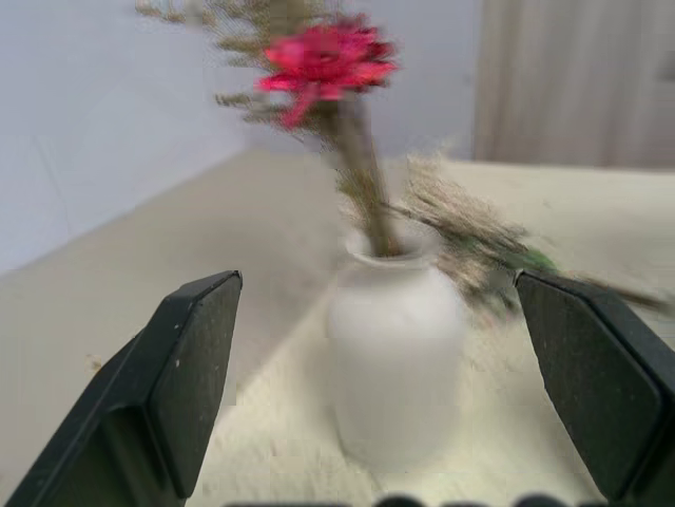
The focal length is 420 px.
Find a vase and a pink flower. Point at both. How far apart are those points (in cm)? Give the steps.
Vase: at (397, 324), depth ≈ 18.5 cm
Pink flower: at (322, 62), depth ≈ 17.3 cm
Difference across the image ≈ 11.6 cm
Depth difference = 18.5 - 17.3 = 1.2 cm
Distance = √(difference across the image² + depth difference²) = √(11.6² + 1.2²) = 11.7 cm
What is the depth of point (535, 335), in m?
0.094
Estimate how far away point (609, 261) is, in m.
0.405
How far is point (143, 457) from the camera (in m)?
0.063
